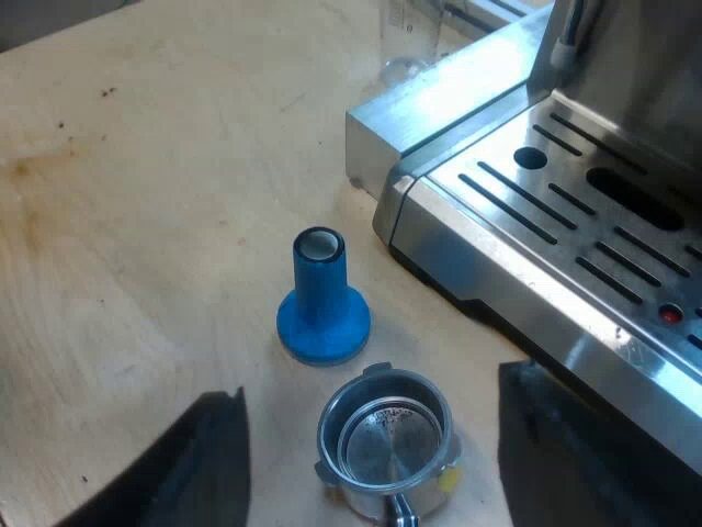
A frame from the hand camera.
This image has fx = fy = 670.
the point at (615,407) distance from viewpoint ... 12.5 inches.
nearest pick (the point at (145,247), the holder @ (385,440)) ... The holder @ (385,440).
the machine @ (570,210) camera distance ... 13.7 inches.
distance from camera to the point at (55,382) ... 13.6 inches.
the blue tamper @ (320,301) depth estimate ... 12.9 inches.
the point at (561,132) observed depth ... 15.3 inches.
camera depth of the point at (247,92) ... 19.9 inches.
the point at (110,71) distance to camera ... 20.5 inches.
